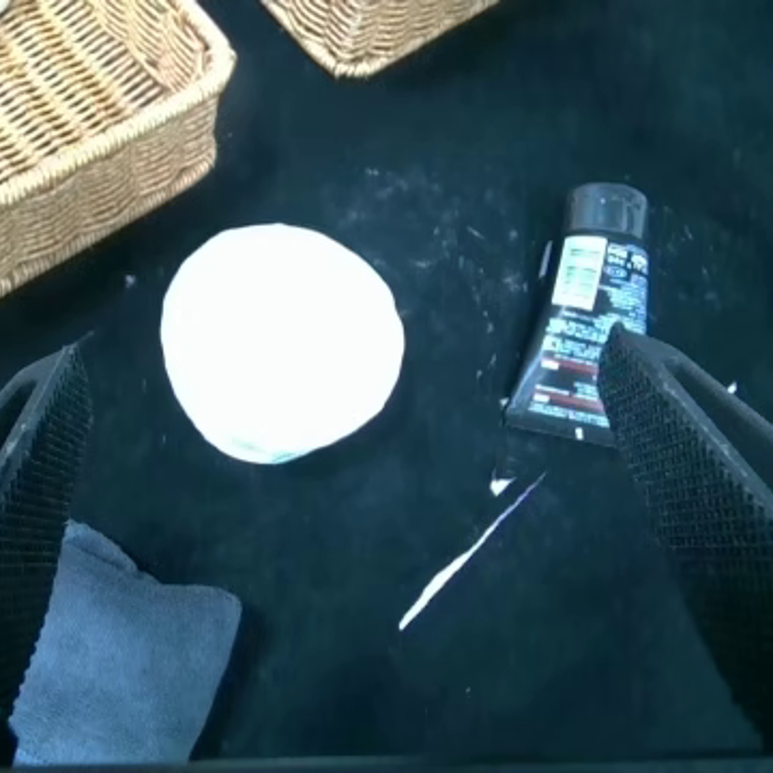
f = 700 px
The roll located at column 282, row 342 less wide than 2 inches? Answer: Nope
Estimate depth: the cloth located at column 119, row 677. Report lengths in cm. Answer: 23.1 centimetres
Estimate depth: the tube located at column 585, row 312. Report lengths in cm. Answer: 33.8 centimetres
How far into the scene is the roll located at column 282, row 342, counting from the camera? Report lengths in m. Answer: 0.293 metres
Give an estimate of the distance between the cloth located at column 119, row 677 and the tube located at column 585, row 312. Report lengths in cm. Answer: 26.4 centimetres
